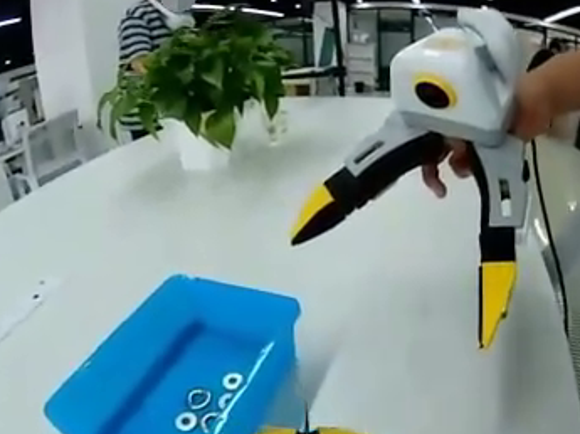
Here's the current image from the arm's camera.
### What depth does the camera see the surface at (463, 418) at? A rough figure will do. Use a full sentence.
From the lens, the surface at (463, 418) is about 20 centimetres away.

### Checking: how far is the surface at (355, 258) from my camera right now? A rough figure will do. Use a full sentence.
The surface at (355, 258) lies at roughly 40 centimetres from the camera.

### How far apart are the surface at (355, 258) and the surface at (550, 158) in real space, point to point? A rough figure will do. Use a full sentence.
Measured in 3D, the distance from the surface at (355, 258) to the surface at (550, 158) is 443 centimetres.

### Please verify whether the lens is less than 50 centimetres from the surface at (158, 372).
Yes.

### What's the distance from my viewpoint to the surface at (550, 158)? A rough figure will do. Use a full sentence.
The surface at (550, 158) appears at a camera distance of 347 centimetres.

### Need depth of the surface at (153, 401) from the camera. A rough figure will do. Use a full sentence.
From the lens, the surface at (153, 401) is about 23 centimetres away.

